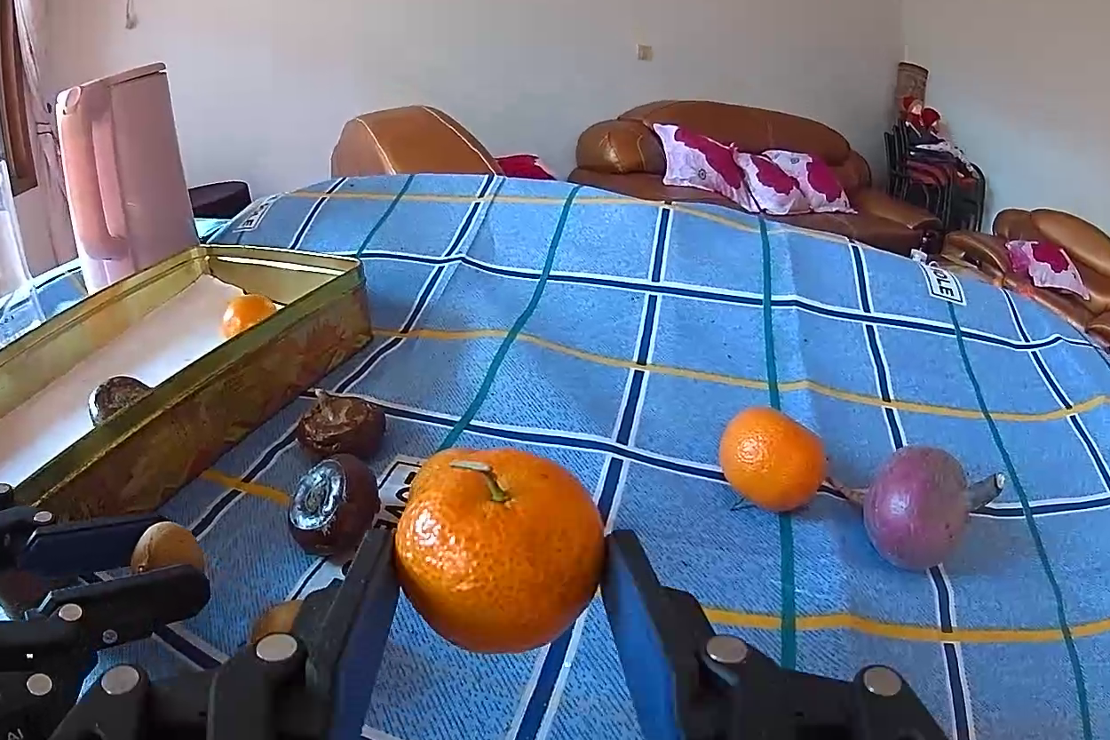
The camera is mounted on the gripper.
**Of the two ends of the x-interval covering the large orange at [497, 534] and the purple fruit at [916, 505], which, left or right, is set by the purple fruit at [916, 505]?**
Right.

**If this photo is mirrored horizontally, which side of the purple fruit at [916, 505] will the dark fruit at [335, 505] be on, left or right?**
Right.

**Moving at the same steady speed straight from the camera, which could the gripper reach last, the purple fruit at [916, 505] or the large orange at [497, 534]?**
The purple fruit.

